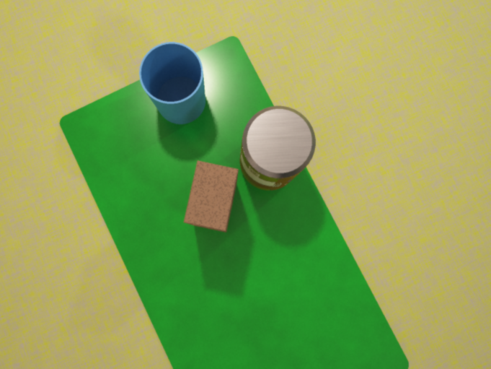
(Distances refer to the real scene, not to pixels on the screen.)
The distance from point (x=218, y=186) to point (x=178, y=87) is 179 mm.
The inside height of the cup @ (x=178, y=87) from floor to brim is 91 mm.
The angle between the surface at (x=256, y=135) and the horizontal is 0 deg.
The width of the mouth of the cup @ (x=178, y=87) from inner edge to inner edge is 58 mm.
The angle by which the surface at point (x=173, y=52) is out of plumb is 1 deg.
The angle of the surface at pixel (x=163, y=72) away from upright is 2 deg.
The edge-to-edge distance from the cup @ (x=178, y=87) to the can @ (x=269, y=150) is 60 mm.
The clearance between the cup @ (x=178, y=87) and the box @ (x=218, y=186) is 63 mm.
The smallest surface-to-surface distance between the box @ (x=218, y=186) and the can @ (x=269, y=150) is 11 mm.
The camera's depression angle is 84 deg.
